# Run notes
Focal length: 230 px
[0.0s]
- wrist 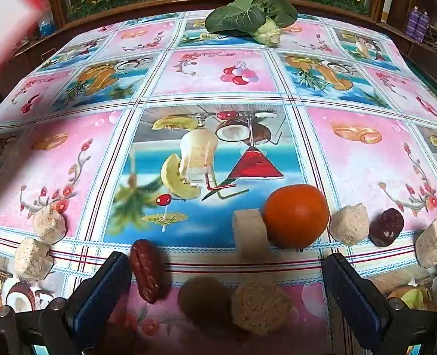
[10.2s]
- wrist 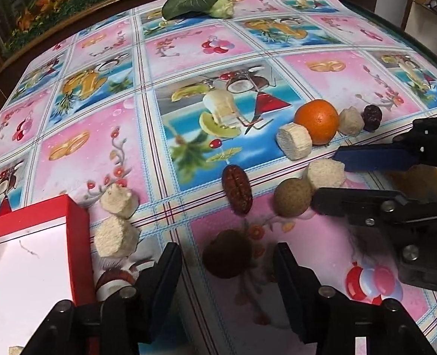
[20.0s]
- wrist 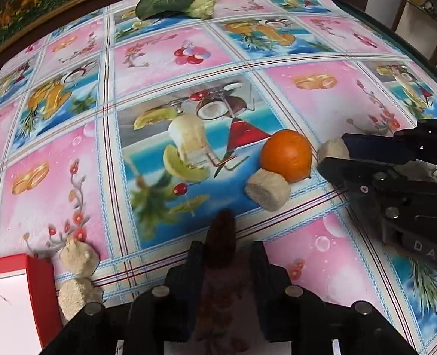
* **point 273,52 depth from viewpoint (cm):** 22.9
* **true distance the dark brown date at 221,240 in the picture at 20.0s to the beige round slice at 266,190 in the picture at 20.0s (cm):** 3.6
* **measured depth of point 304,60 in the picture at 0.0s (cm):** 26.9
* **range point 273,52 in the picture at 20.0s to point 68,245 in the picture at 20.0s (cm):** 26.5
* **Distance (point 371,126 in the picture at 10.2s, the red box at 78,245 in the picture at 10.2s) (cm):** 23.1
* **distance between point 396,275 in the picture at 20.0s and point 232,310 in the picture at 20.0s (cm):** 11.0
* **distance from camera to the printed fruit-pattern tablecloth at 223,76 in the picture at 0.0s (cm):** 22.9
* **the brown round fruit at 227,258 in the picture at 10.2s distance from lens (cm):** 12.2
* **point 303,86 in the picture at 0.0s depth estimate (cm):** 21.8
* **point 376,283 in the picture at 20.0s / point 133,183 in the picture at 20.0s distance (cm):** 17.3
